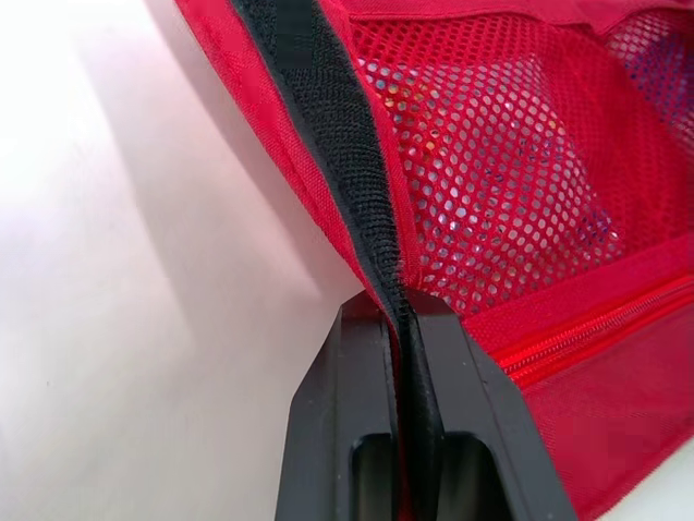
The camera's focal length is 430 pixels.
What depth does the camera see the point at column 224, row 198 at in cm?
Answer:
approx. 11.3 centimeters
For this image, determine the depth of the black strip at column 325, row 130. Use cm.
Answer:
approx. 9.0 centimeters
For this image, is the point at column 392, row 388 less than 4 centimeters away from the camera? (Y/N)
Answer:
N
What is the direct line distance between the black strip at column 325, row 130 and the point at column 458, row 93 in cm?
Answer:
approx. 5.9 centimeters
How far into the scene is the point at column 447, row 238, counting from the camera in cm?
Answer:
approx. 11.3 centimeters
